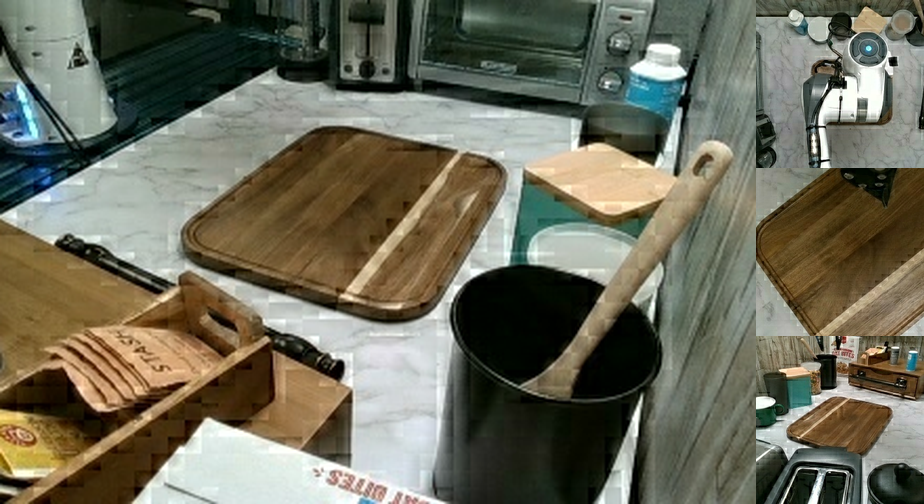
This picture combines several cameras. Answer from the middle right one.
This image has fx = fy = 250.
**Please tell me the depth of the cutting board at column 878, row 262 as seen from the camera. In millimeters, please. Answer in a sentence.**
The cutting board at column 878, row 262 sits 443 mm from the camera.

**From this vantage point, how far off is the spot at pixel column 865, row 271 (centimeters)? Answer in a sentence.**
The estimated depth of the spot at pixel column 865, row 271 from the camera is 44.5 cm.

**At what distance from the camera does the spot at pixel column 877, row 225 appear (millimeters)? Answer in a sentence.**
The distance from the camera to the spot at pixel column 877, row 225 is 454 mm.

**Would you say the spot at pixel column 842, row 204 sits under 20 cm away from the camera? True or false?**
False

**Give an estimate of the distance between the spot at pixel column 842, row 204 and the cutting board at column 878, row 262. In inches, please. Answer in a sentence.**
The estimated distance from the cutting board at column 878, row 262 to the spot at pixel column 842, row 204 is 5.0 in.

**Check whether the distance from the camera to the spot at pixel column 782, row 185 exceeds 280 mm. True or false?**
True

